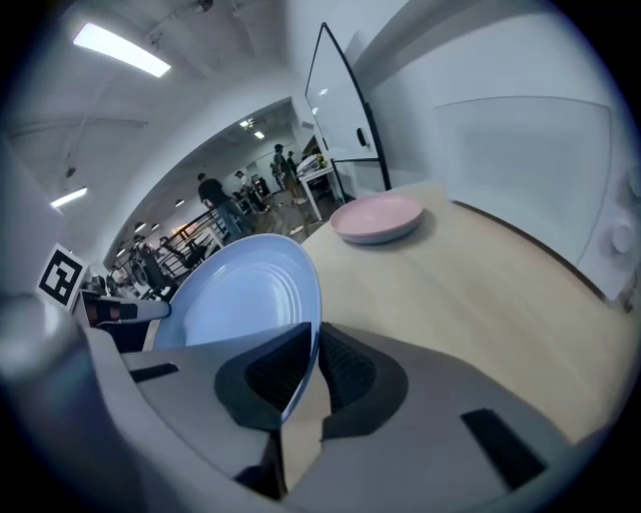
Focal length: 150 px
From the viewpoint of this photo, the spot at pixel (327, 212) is 2625 mm away.
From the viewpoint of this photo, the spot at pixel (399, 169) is 1047 mm away.
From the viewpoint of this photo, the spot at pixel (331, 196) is 3309 mm away.
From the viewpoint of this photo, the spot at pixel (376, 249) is 313 mm away.
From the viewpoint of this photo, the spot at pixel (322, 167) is 2272 mm away.
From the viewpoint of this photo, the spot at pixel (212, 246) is 3478 mm away.
